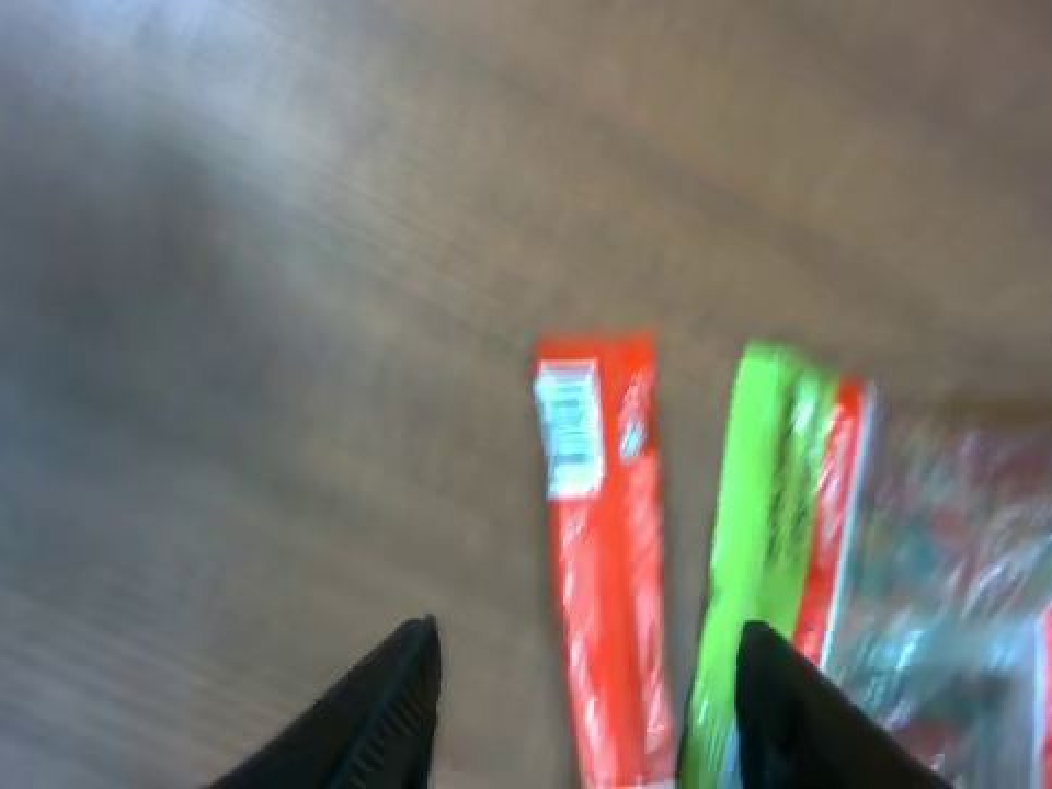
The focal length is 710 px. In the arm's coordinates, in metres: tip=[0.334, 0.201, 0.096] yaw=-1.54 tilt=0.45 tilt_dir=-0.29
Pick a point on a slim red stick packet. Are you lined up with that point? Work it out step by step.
Slim red stick packet: pixel (605, 546)
Where the gripper would land: (531, 513)
Gap right in the picture ~ 0.021 m
Gap up in the picture ~ -0.011 m
Picture right, in the arm's axes = (cos(yaw), sin(yaw)) = (cos(-1.54), sin(-1.54)) = (0.031, -1.000)
Picture up, in the arm's axes = (-sin(yaw), cos(yaw)) = (1.000, 0.031)
Move = gap right * picture right + gap up * picture up = 0.021 * (0.031, -1.000) + (-0.011) * (1.000, 0.031) = (-0.010, -0.021) m
Target = tip + move = (0.334, 0.201) + (-0.010, -0.021) = (0.324, 0.180) m
Length of the move = sqrt((-0.010)**2 + (-0.021)**2) = 0.023 m
Lined up (within 0.02 m)? 0.023 >= 0.02, so no
